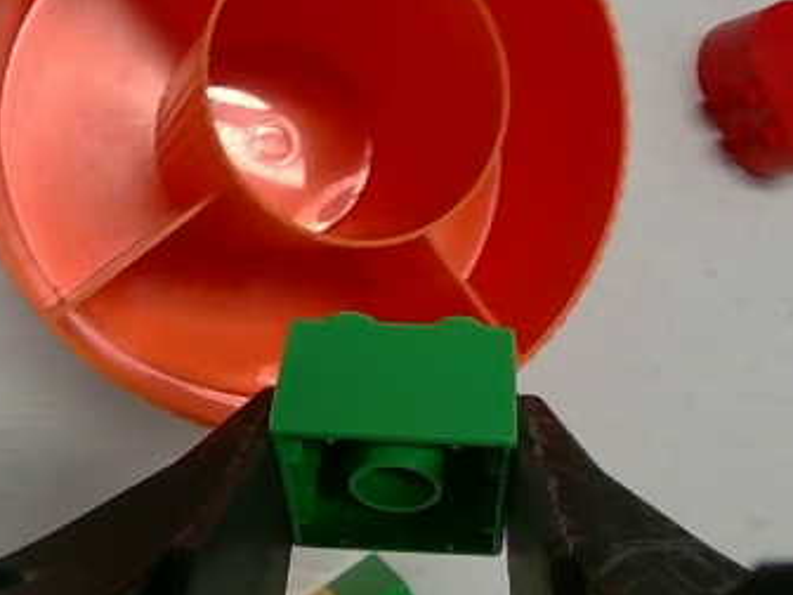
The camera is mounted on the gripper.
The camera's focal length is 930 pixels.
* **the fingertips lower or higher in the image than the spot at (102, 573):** higher
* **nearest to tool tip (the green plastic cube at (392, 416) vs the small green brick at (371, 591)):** the green plastic cube
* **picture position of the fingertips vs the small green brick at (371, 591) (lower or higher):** higher
